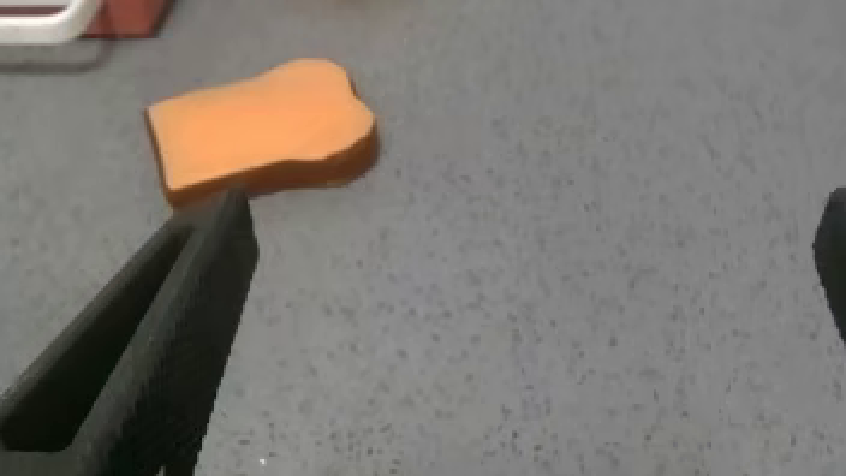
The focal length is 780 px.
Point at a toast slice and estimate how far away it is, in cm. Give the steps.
Position in the image: (263, 131)
Endpoints: (154, 146), (370, 112)
Size in pixels = √((370 − 154)² + (146 − 112)²) = 219 px
Actual size ≈ 11.7 cm
Distance from the camera = focal length × actual size / size in pixels = 780 × 11.7 / 219 = 41.7 cm
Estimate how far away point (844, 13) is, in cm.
56.3
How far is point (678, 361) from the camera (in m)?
0.349
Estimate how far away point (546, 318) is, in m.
0.365
